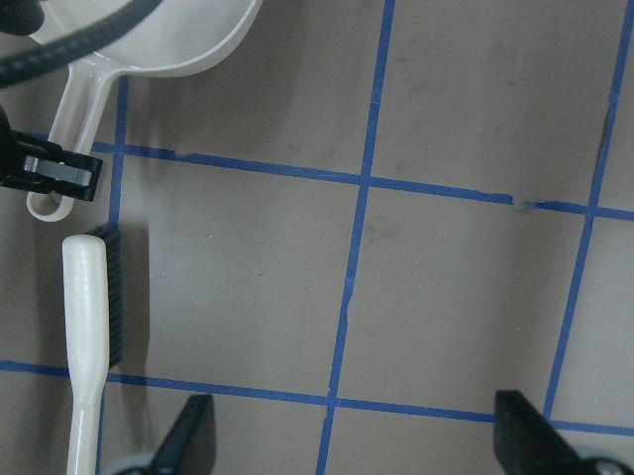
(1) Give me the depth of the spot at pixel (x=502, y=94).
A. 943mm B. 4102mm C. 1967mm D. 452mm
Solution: D
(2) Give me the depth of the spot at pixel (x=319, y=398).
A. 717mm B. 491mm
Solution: B
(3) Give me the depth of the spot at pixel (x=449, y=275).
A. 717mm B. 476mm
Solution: B
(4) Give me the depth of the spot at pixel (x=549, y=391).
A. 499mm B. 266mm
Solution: A
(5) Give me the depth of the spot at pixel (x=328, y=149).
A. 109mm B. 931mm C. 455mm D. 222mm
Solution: C
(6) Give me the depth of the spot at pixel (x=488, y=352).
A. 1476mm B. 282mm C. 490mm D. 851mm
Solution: C
